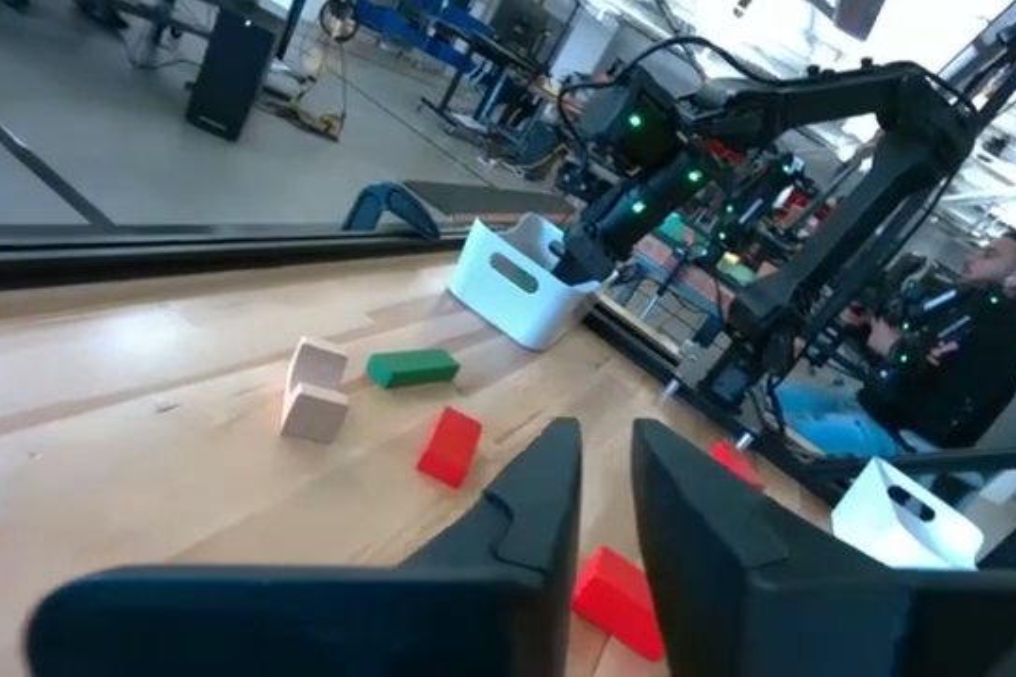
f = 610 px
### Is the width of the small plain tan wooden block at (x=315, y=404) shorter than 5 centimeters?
Yes

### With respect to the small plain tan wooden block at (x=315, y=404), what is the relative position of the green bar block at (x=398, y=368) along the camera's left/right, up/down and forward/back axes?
Right by 2.1 centimeters, up by 1.6 centimeters and forward by 9.9 centimeters

